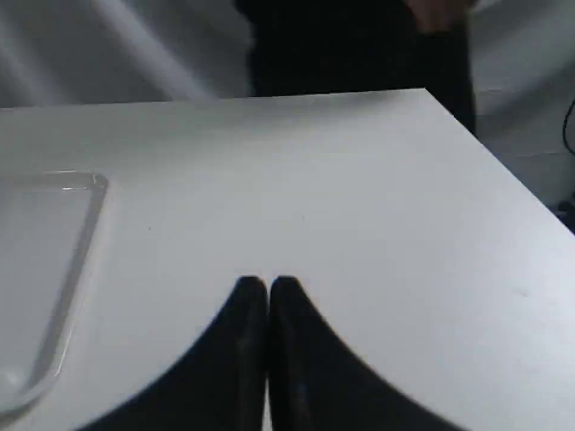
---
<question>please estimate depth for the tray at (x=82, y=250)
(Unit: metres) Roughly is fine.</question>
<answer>0.40 m</answer>
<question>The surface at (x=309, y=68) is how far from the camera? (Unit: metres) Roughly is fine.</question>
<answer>0.73 m</answer>
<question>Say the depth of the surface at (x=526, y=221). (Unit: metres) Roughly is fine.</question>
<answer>0.47 m</answer>
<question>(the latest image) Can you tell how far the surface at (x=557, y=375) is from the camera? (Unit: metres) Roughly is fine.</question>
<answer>0.33 m</answer>
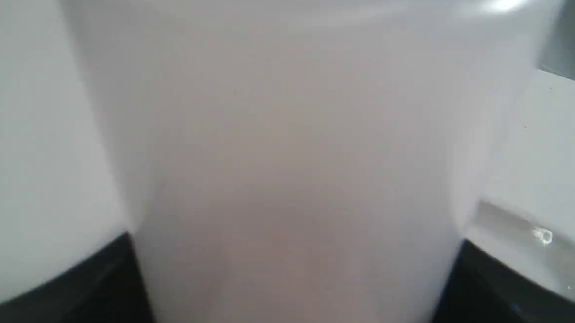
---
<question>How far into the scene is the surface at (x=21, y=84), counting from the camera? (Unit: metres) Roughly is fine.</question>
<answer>0.27 m</answer>
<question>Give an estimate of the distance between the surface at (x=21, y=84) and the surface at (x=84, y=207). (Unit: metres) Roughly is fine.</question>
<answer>0.11 m</answer>
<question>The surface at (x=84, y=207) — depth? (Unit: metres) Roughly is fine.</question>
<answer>0.21 m</answer>
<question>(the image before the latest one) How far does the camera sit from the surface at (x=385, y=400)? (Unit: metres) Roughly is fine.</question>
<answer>0.07 m</answer>
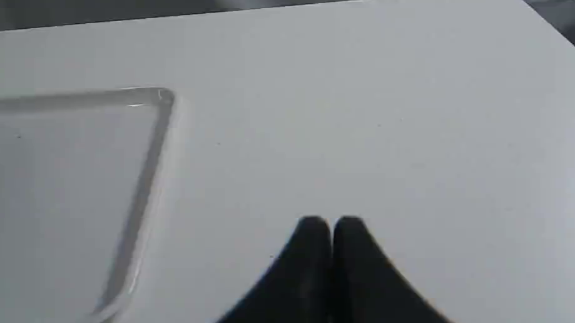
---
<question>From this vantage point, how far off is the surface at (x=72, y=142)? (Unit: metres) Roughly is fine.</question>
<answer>0.45 m</answer>
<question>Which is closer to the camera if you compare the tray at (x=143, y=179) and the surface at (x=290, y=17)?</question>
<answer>the tray at (x=143, y=179)</answer>
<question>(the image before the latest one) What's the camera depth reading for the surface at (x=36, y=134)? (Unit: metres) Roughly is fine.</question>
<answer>0.24 m</answer>
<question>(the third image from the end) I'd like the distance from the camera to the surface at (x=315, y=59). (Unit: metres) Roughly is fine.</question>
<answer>0.72 m</answer>
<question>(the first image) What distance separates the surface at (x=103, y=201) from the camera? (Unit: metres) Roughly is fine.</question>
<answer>0.46 m</answer>
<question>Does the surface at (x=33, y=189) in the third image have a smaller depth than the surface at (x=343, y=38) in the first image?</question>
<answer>yes</answer>
